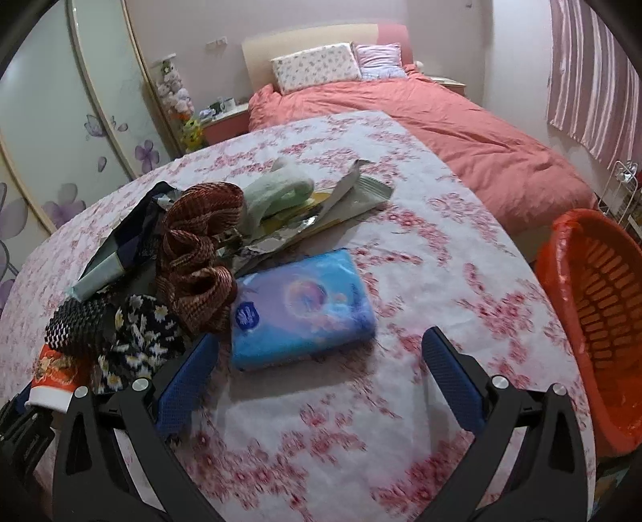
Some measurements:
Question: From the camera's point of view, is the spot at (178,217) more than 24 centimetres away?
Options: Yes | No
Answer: No

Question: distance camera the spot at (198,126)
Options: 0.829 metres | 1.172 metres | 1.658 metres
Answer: 1.658 metres

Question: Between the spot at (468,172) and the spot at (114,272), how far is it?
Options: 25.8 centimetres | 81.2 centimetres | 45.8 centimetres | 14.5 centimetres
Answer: 81.2 centimetres

